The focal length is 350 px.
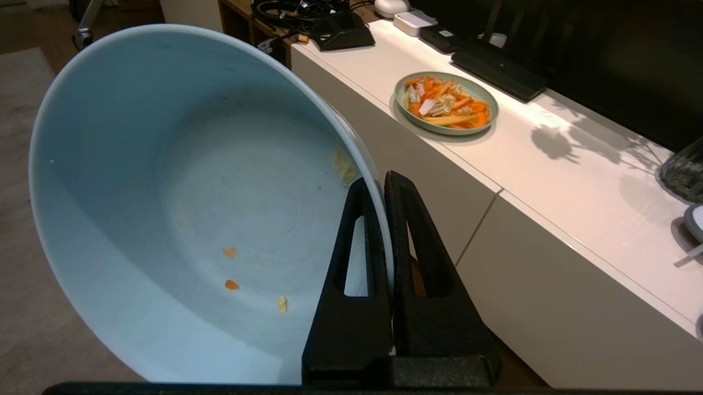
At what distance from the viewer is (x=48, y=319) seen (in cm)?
74.7

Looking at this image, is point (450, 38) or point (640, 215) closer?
point (640, 215)

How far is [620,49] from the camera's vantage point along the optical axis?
26.39 inches

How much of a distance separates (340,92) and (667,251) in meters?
0.62

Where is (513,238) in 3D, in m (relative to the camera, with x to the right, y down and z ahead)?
(0.262, 0.061, 0.569)

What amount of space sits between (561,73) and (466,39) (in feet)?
0.78

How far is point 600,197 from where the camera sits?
0.56 metres

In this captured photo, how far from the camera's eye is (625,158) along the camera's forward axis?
2.114 ft

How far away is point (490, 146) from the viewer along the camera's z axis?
0.63m

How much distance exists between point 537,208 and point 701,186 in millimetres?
283

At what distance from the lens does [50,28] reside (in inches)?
66.74

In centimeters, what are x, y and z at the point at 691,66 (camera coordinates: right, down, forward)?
(59.3, -23.6, 60.6)

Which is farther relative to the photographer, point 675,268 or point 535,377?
point 535,377

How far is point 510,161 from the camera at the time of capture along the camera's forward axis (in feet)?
2.00

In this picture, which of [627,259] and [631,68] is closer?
[627,259]

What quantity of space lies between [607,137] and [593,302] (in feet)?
1.18

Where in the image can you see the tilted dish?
[180,208]

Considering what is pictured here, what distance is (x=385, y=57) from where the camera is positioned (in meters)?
0.81
